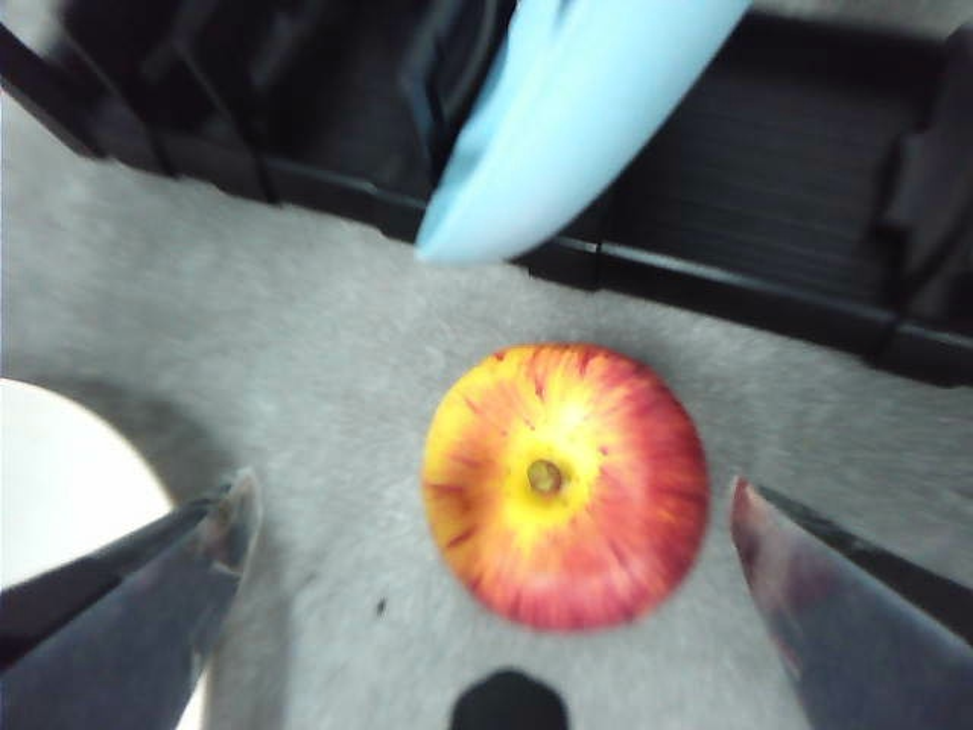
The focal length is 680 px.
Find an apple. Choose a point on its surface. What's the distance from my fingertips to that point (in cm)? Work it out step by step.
Where the fingertips would meet: pixel (498, 495), depth ~ 13.4 cm
Apple: pixel (566, 490), depth ~ 14.9 cm
Forward = object depth - fingertip depth = 14.9 - 13.4 = 1.5 cm
Right of the fingertips ~ 1.5 cm
Down from the fingertips ~ 0.2 cm
Straight-line distance = sqrt(forward**2 + right**2 + down**2) = sqrt(1.5**2 + 1.5**2 + 0.2**2) = 2.1 cm
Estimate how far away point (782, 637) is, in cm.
11.6
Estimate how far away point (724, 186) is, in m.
0.235
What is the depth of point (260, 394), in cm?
23.6
